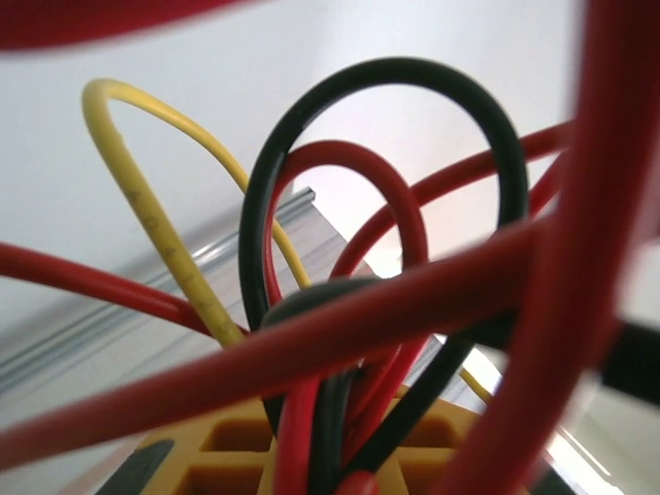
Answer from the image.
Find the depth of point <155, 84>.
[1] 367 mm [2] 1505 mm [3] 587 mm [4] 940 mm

3

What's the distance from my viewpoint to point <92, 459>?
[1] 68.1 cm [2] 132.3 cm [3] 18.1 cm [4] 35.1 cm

1

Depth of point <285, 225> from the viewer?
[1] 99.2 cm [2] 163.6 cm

1

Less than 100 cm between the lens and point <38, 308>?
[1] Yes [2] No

1

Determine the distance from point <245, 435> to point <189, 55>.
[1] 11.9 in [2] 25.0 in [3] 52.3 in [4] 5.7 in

2

